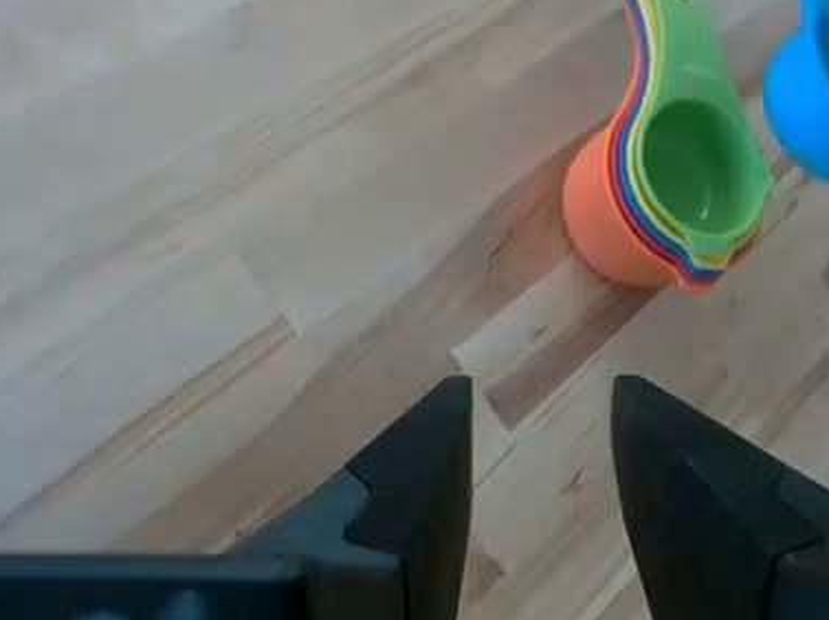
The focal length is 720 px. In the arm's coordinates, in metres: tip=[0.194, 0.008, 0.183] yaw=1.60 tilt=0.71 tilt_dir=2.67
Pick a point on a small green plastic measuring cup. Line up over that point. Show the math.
Small green plastic measuring cup: pixel (704, 174)
Going straight down, the gripper lands at: (326, 453)
Error right in the picture ~ 0.156 m
Error up in the picture ~ 0.125 m
Picture right, in the arm's axes = (cos(yaw), sin(yaw)) = (cos(1.60), sin(1.60)) = (-0.029, 1.000)
Picture up, in the arm's axes = (-sin(yaw), cos(yaw)) = (-1.000, -0.029)
Move = error right * picture right + error up * picture up = 0.156 * (-0.029, 1.000) + 0.125 * (-1.000, -0.029) = (-0.130, 0.152) m
Goal = tip + move = (0.194, 0.008) + (-0.130, 0.152) = (0.064, 0.160) m
Length of the move = sqrt((-0.130)**2 + 0.152**2) = 0.200 m
Lined up before the move (within 0.02 m)? 0.200 >= 0.02, so no
